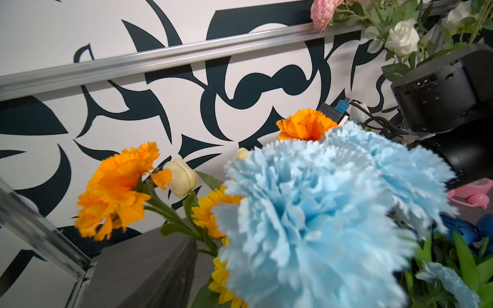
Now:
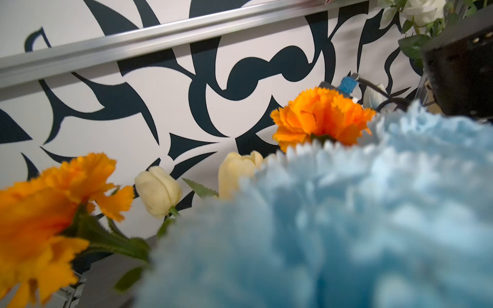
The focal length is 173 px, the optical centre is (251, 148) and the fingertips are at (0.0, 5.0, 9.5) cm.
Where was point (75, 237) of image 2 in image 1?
[142, 193]
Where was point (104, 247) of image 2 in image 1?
[151, 206]
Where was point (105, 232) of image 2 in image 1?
[154, 195]
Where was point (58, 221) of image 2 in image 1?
[130, 183]
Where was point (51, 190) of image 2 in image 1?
[135, 160]
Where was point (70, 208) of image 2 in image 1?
[137, 175]
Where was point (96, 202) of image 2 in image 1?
[151, 175]
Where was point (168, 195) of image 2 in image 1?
[189, 180]
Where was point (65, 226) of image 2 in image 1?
[132, 187]
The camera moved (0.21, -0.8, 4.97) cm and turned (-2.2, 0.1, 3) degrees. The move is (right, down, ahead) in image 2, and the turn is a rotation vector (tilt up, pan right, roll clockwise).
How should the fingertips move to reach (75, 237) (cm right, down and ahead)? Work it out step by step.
Match in image 1: (142, 193)
Lens distortion: small
With the camera's turn undone = (142, 193) rotated by (2.2, -0.1, -3) degrees = (145, 192)
Disparity in x = 145 - 75 = 70 px
Pixels from centre = 145 - 251 = -106 px
Depth = (focal length · move right - pixels from centre · move ahead) / disparity = (173 · 0.21 - (-106) · 4.97) / 70 = (36.33 - (-526.82)) / 70 = 563.15 / 70 = 8.0 cm
Right of the camera ≈ -8.2 cm
Down from the camera ≈ 3.9 cm
Offset = (right, down, depth) - fingertips = (-8.2, 3.9, 8.0) - (0.0, 5.0, 9.5) = (-8.2, -1.1, -1.5) cm
Between the fingers? no
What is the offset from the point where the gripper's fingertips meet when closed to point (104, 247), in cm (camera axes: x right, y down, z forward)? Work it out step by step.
Match in image 1: (151, 206)
Lens distortion: small
With the camera's turn undone = (151, 206) rotated by (2.2, -0.1, -3) degrees = (155, 204)
Disparity in x = 155 - 104 = 51 px
Pixels from centre = 155 - 251 = -96 px
Depth = (focal length · move right - pixels from centre · move ahead) / disparity = (173 · 0.21 - (-96) · 4.97) / 51 = (36.33 - (-477.12)) / 51 = 513.45 / 51 = 10.1 cm
Right of the camera ≈ -8.6 cm
Down from the camera ≈ 5.4 cm
Offset = (right, down, depth) - fingertips = (-8.6, 5.4, 10.1) - (0.0, 5.0, 9.5) = (-8.6, 0.4, 0.6) cm
Between the fingers? no
